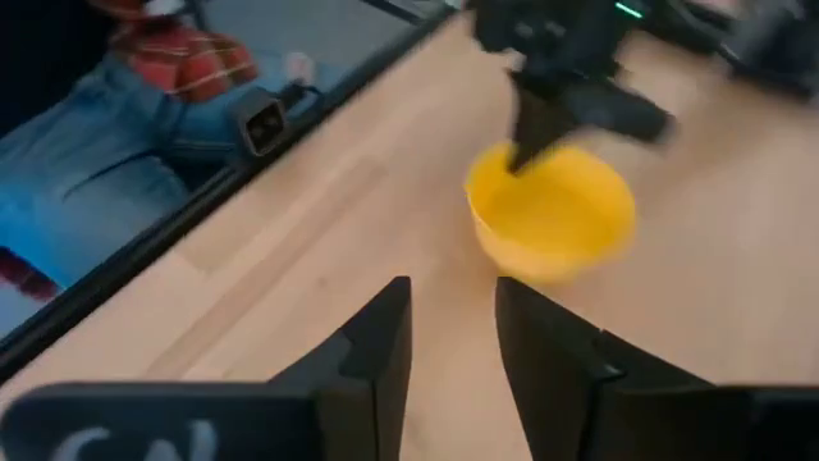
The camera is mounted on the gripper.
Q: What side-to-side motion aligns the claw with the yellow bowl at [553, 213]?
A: Close to 4.7 inches to the right.
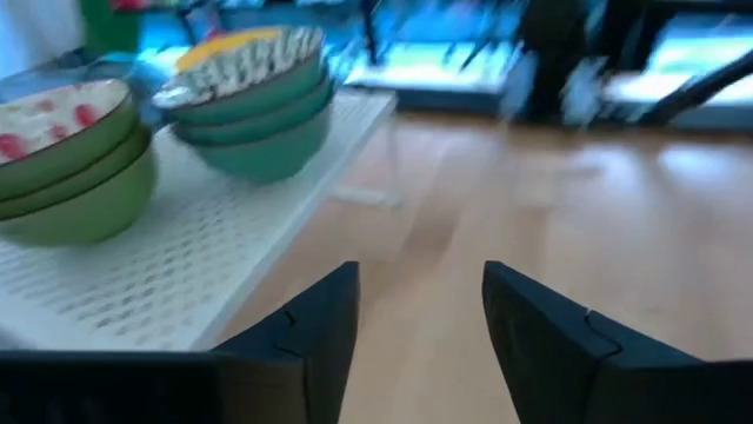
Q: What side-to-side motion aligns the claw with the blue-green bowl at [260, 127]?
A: Close to 3.3 inches to the left.
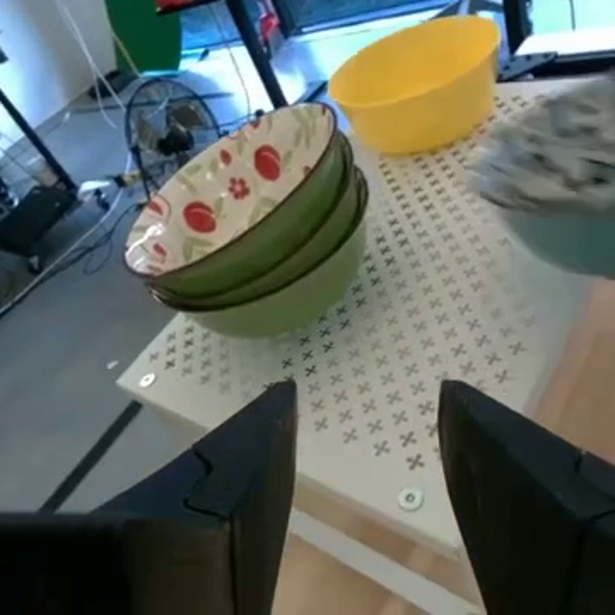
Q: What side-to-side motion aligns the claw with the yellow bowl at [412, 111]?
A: Close to 1.8 inches to the right.
